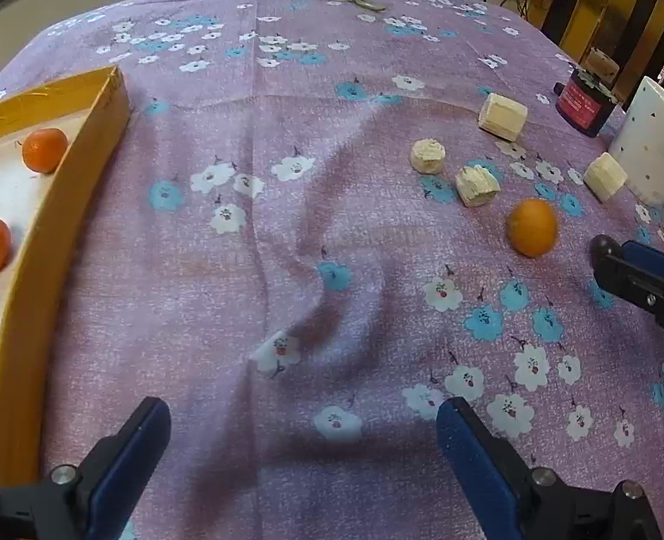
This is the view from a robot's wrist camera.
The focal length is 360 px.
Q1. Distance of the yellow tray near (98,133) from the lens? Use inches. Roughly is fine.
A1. ~7 in

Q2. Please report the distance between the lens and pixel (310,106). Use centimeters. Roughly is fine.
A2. ~24 cm

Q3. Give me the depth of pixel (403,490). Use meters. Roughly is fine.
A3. ~0.12 m

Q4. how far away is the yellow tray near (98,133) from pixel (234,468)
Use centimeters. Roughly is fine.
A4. ~21 cm

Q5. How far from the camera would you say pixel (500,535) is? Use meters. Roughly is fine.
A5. ~0.06 m

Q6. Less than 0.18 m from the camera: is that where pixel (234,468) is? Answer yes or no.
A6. Yes

